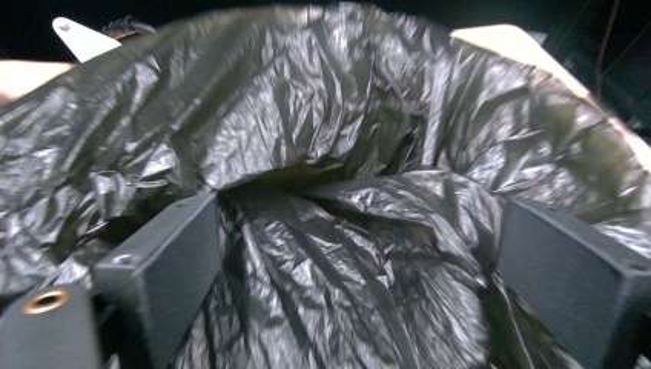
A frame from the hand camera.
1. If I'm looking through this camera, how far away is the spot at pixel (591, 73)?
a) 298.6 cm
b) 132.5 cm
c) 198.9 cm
b)
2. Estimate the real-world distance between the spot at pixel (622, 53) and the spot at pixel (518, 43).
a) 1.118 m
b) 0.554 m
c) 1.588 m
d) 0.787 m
a)
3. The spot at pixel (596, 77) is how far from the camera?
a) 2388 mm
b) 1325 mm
b)
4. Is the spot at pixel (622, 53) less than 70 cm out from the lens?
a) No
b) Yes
a)
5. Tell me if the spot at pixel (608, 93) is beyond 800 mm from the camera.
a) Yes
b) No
a)
